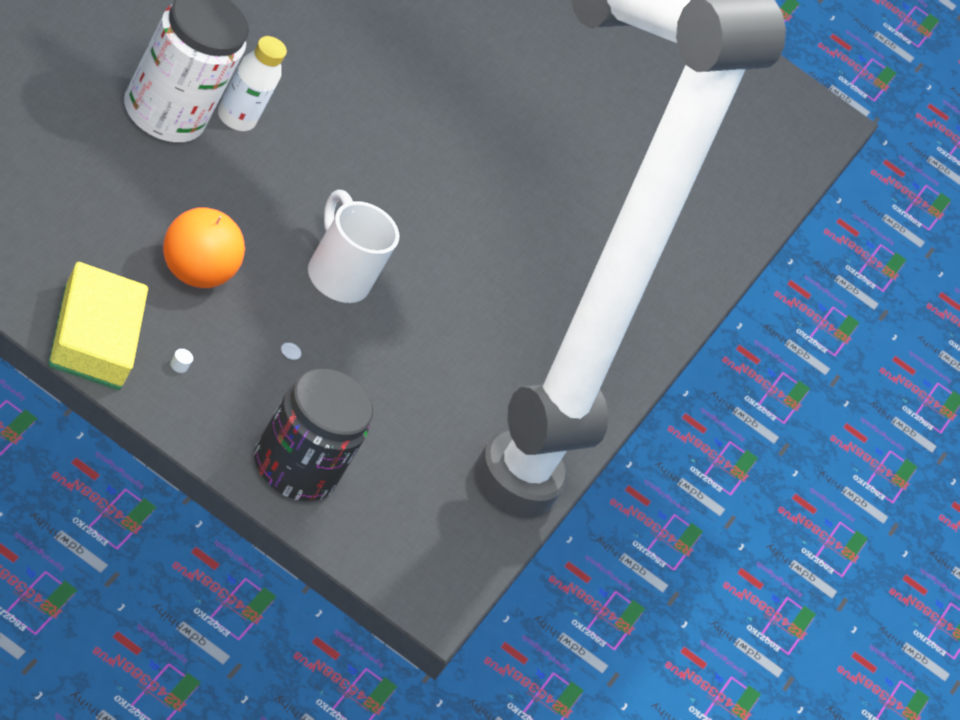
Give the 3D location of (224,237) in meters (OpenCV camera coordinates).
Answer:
(-0.249, -0.119, 3.669)

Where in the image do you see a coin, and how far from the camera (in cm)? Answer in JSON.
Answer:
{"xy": [290, 351], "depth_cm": 370.4}

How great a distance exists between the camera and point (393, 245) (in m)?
3.750

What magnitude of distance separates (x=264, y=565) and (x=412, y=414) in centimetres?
107.7

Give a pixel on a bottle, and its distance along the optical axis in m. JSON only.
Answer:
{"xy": [252, 85], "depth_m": 3.840}

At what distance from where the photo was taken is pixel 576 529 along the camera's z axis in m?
5.021

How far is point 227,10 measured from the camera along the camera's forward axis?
12.390 feet

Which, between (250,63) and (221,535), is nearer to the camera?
(250,63)

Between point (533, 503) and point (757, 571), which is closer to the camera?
point (533, 503)

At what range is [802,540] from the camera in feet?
17.009

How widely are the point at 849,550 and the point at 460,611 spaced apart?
171.8 centimetres

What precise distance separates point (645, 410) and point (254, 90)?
0.516 m

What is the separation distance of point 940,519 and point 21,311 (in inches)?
81.18

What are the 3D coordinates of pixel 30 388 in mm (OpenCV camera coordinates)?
(-571, 36, 4790)

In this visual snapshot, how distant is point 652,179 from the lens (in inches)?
135.56

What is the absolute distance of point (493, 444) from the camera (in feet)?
12.096

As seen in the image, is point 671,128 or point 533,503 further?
point 533,503

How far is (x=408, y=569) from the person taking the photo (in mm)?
3582

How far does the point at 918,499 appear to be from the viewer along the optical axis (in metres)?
5.335
